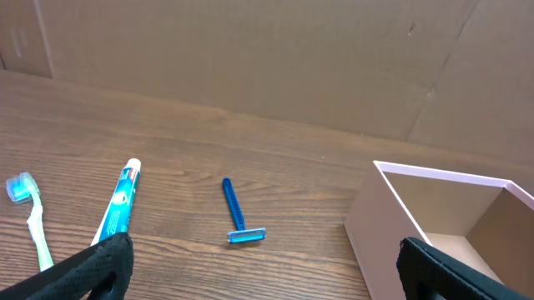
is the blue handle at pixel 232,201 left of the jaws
Yes.
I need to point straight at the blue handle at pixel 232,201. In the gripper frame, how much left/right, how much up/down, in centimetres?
4.6 centimetres to the left, 14.0 centimetres down.
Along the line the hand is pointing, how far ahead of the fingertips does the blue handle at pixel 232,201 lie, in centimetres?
~21.5 centimetres.
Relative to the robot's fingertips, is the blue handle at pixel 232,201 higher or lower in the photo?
Higher.
